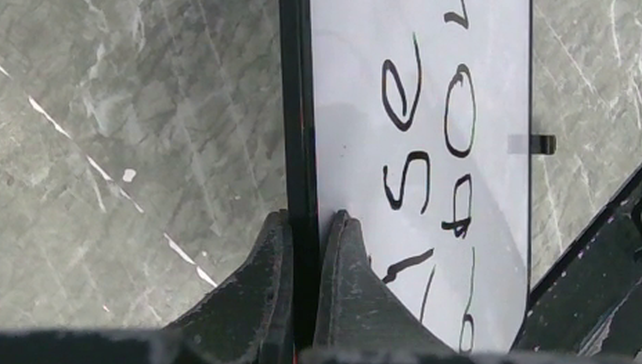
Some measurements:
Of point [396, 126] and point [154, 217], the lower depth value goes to point [396, 126].
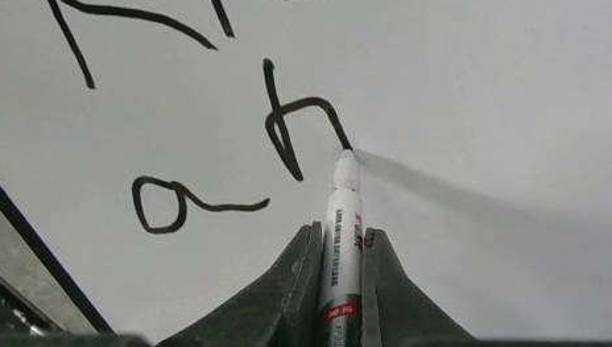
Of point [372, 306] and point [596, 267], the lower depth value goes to point [372, 306].
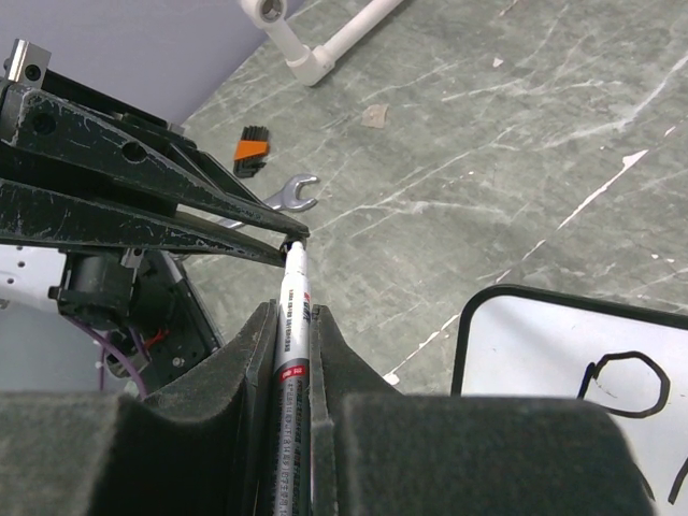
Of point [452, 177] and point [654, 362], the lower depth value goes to point [654, 362].
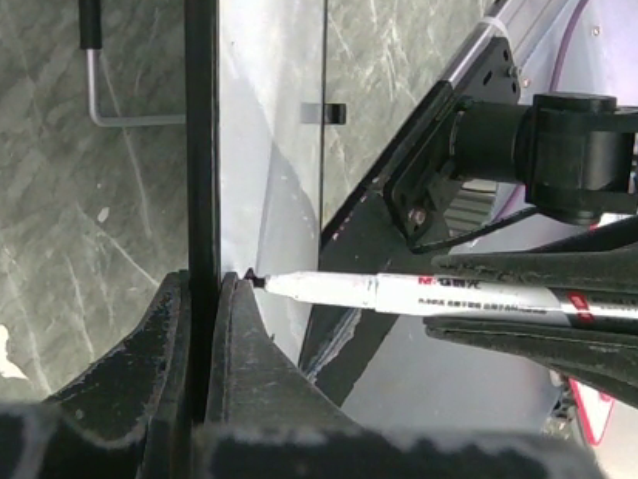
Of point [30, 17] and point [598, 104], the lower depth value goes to point [30, 17].
